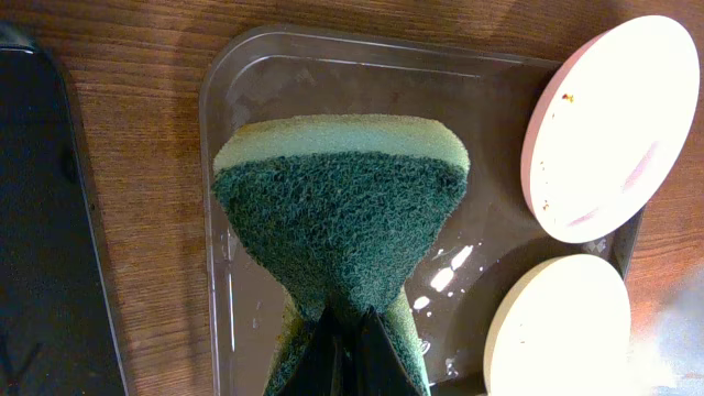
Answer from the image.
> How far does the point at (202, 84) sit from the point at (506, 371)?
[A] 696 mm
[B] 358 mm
B
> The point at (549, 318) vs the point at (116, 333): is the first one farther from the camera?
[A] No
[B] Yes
B
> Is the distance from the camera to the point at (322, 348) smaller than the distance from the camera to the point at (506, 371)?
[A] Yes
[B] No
A
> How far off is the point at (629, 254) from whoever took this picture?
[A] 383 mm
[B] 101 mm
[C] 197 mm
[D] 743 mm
A
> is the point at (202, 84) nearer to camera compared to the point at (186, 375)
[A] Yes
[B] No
A
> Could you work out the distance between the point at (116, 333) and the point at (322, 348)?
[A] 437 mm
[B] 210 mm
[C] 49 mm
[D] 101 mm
B
